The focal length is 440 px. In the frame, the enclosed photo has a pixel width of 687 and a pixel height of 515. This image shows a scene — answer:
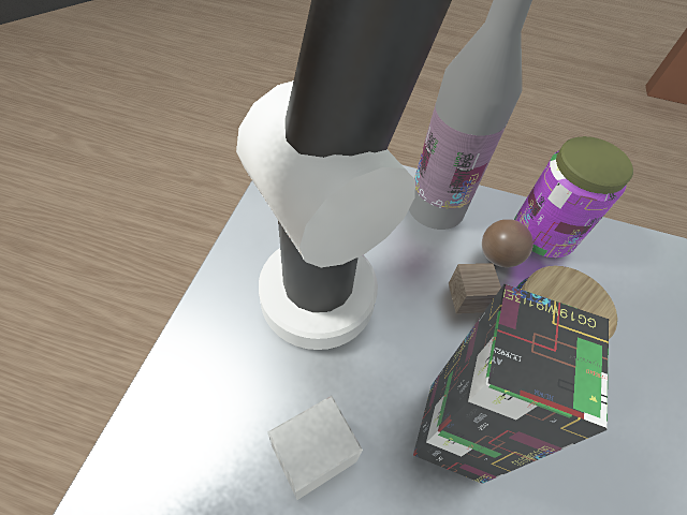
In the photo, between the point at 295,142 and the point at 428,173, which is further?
the point at 428,173

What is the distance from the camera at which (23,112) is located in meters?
1.694

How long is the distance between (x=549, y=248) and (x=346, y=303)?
26.1cm

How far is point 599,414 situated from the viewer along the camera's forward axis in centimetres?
23.2

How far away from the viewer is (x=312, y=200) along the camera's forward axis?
0.272m

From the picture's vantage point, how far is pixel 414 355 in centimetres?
45.6

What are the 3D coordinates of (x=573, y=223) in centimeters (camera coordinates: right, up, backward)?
(25.4, 3.7, -48.2)

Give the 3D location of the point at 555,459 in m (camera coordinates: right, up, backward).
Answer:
(0.197, -0.188, -0.407)

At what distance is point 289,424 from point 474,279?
24.4 cm

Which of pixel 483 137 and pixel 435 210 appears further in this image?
pixel 435 210

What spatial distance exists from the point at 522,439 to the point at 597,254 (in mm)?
360

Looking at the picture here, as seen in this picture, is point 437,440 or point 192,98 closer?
point 437,440

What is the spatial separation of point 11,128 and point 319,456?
1897 mm

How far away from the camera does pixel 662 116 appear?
1.977 metres

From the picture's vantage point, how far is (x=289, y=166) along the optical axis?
28.7 centimetres

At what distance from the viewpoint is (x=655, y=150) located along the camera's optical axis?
6.015ft

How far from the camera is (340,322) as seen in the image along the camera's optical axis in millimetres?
433
